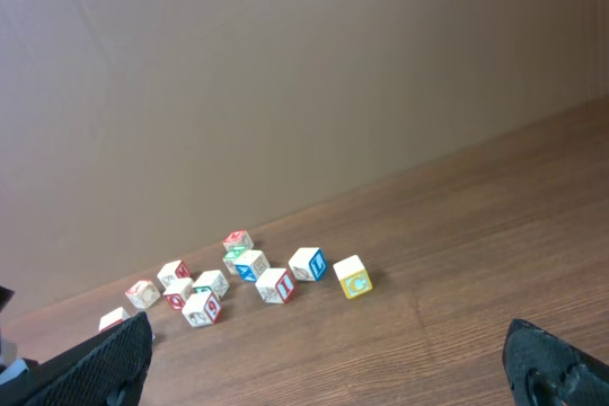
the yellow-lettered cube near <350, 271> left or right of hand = Right
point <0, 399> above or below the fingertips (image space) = Below
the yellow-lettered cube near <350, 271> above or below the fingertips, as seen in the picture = Above
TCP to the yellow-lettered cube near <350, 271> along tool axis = 25 centimeters
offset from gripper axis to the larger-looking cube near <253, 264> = Left: 10 centimeters and down: 20 centimeters
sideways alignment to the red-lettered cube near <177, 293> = Left: 20 centimeters
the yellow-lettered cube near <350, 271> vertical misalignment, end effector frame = Down: 15 centimeters
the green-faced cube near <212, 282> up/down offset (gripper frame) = Down: 22 centimeters
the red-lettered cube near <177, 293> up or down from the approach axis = Down
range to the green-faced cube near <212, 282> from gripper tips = 41 centimeters
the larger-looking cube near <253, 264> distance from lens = 48 centimeters
